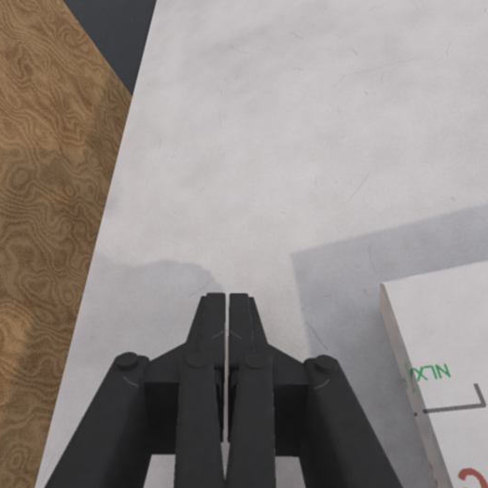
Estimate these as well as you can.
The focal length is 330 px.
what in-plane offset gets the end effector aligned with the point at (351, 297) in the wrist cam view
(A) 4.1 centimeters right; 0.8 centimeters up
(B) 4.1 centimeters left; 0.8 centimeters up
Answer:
(A) 4.1 centimeters right; 0.8 centimeters up
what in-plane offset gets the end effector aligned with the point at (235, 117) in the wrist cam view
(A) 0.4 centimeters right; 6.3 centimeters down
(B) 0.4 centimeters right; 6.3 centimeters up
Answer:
(B) 0.4 centimeters right; 6.3 centimeters up
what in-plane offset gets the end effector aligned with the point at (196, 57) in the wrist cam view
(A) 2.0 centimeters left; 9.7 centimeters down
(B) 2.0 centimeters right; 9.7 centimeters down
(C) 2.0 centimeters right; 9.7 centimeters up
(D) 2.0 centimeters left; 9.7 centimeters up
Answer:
(D) 2.0 centimeters left; 9.7 centimeters up
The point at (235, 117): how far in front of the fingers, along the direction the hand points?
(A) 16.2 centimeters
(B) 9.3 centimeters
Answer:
(B) 9.3 centimeters
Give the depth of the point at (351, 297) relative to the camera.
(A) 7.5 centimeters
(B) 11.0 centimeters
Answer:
(B) 11.0 centimeters
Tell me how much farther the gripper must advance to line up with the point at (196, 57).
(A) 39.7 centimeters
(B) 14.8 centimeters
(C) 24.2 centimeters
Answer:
(B) 14.8 centimeters
